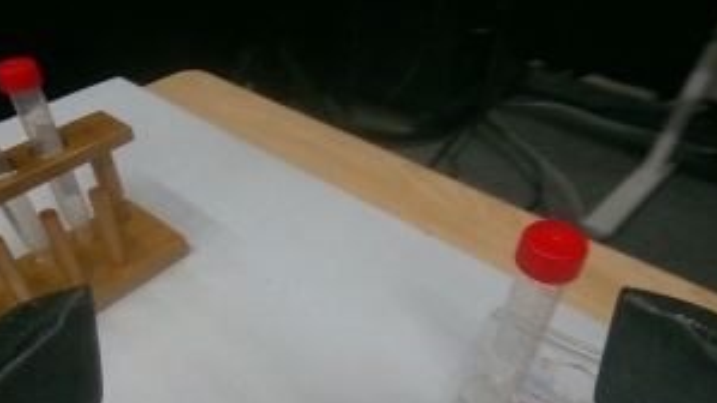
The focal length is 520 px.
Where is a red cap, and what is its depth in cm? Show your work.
Location: (550, 253)
Edge pixels: (539, 281), (563, 223)
Size in pixels = sqrt((563 - 539)^2 + (281 - 223)^2) = 63 px
Real size ≈ 2.1 cm
Distance from the camera = focal length * real size / size in pixels = 520 * 2.1 / 63 = 17.3 cm
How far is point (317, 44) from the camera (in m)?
1.47
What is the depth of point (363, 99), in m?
1.54
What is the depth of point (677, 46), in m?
1.67
